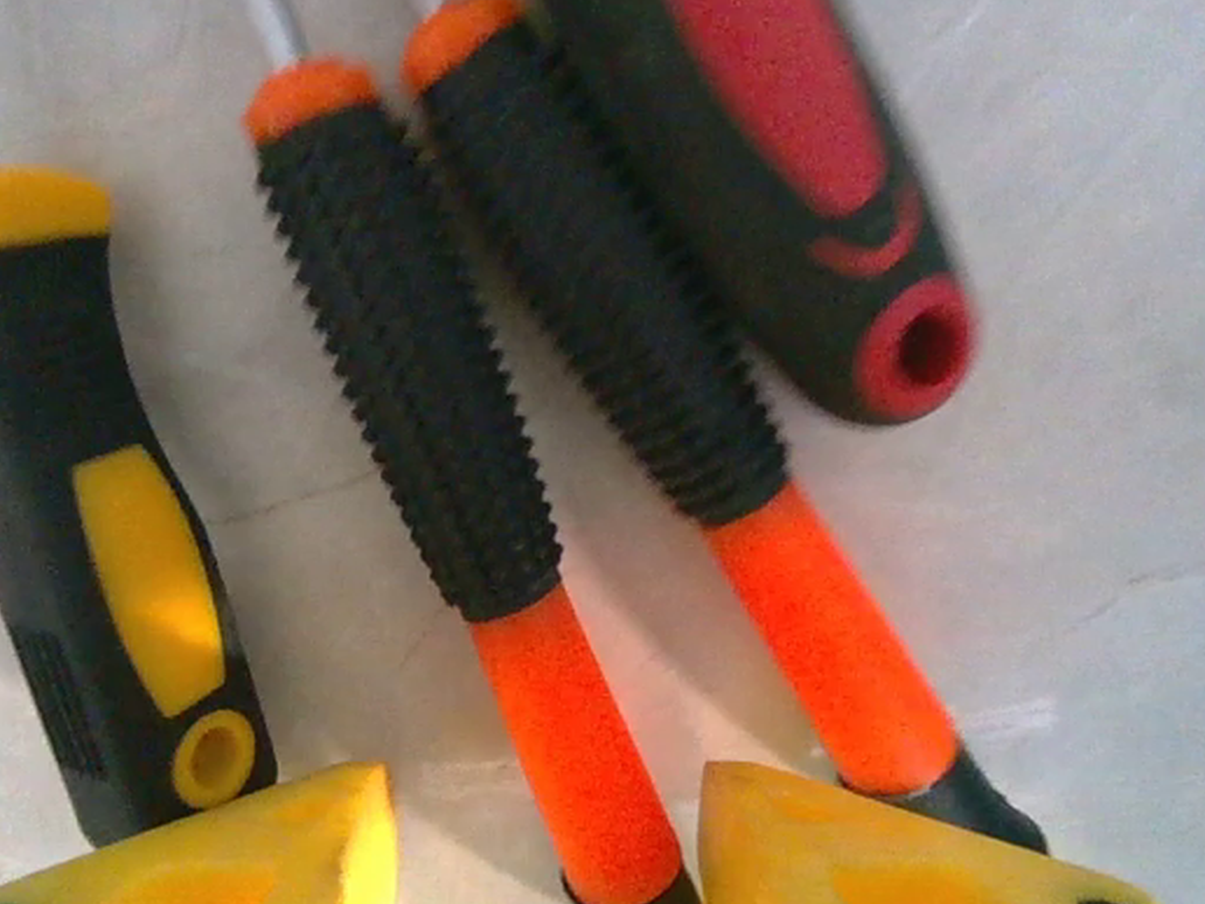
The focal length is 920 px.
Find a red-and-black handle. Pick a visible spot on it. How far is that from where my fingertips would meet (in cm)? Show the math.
Where the fingertips would meet: pixel (548, 812), depth ≈ 9.3 cm
Red-and-black handle: pixel (697, 17), depth ≈ 6.1 cm
Ahead = object depth − fingertip depth = 6.1 − 9.3 = -3.2 cm
Right of the fingertips ≈ 1.0 cm
Down from the fingertips ≈ -6.5 cm
Straight-line distance = √(ahead² + right² + down²) = √((-3.2)² + 1.0² + (-6.5)²) = 7.3 cm
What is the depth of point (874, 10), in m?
0.077
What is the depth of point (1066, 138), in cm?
8.1
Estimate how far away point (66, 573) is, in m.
0.071
